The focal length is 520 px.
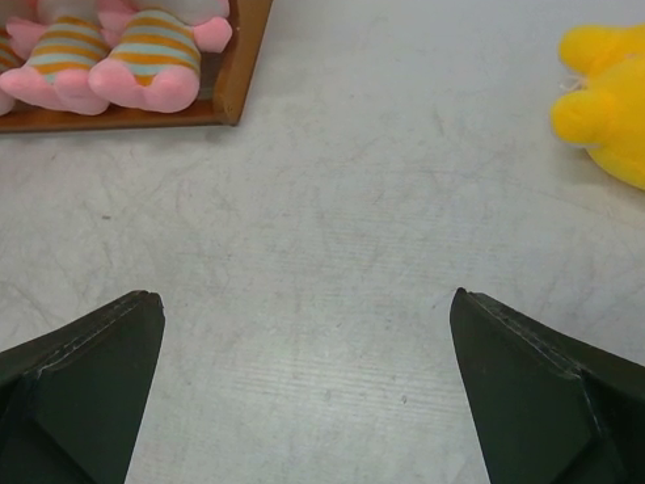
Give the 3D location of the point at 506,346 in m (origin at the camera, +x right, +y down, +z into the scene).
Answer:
(0.040, 0.023, 0.113)

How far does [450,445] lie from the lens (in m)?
0.334

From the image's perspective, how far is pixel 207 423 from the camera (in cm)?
38.3

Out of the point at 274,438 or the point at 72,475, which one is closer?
the point at 72,475

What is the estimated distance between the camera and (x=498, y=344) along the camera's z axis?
0.117m

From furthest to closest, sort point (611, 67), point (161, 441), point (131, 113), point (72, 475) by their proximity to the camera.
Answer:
point (131, 113) → point (161, 441) → point (611, 67) → point (72, 475)

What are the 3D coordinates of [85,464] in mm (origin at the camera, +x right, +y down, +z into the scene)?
(-46, 44, 100)

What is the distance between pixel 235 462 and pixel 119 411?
0.275 m

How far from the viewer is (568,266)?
35.9cm

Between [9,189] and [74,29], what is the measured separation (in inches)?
7.53

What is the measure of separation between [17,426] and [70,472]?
0.023 metres

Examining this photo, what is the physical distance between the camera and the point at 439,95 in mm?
447

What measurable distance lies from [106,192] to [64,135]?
0.366 feet

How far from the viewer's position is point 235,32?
0.484 metres

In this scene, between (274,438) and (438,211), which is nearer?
(274,438)

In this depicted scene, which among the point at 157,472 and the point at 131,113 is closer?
the point at 157,472

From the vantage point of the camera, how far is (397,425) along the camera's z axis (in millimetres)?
347

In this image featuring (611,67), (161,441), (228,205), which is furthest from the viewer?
(228,205)

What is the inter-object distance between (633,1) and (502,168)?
0.627 ft

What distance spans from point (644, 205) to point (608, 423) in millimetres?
344

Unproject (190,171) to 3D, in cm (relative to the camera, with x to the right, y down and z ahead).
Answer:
(-12.6, -6.8, 48.8)

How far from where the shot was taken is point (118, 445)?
117 millimetres

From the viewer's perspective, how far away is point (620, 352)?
1.081 feet
